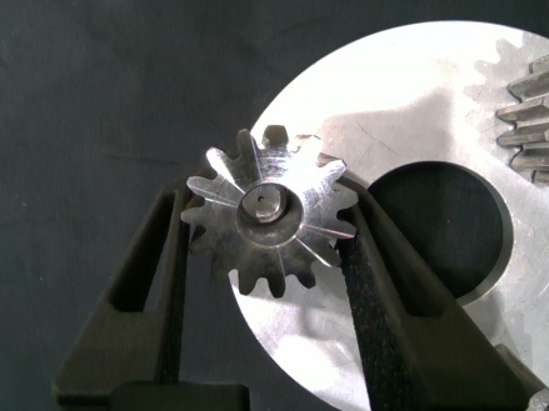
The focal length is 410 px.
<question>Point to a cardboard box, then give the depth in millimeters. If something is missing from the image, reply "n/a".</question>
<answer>n/a</answer>
<question>Find a round plate. Give the pixel, then the depth in millimeters. If something is missing from the image, reply "n/a".</question>
<answer>(415, 105), 129 mm</answer>
<question>The surface at (111, 198) vs the surface at (270, 164), which is nearer the lens?</question>
<answer>The surface at (270, 164)</answer>
